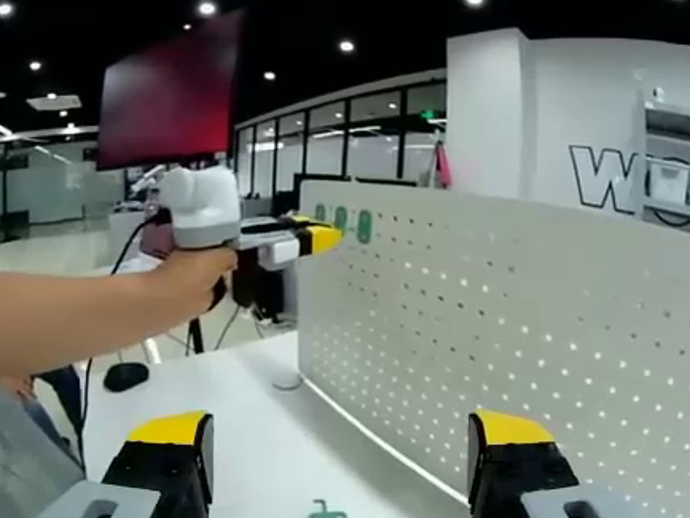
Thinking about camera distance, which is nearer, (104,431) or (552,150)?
(104,431)

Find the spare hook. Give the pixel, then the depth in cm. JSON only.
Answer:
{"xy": [329, 514], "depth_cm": 30.4}

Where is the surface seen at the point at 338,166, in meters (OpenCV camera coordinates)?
(-0.090, -1.337, 4.751)

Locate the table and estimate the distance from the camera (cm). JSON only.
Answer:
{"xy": [255, 392], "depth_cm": 56.4}

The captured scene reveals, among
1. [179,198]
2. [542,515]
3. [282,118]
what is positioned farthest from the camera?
[282,118]

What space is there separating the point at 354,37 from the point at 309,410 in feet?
12.961

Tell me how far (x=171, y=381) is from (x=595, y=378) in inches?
25.93

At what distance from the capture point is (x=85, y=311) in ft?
0.707

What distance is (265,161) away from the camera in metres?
5.800

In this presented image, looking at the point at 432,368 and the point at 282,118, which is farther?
the point at 282,118

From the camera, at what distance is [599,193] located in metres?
1.971

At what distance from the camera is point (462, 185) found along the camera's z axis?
2.617 m

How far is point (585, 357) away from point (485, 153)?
254.5cm

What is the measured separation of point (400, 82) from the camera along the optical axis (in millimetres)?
3851

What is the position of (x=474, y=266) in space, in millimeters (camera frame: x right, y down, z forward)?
(129, 8, 319)

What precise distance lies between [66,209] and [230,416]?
6.079 m

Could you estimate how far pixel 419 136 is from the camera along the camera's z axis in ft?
12.430

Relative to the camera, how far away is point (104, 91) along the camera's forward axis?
78.9cm

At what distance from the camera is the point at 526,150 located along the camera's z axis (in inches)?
89.19
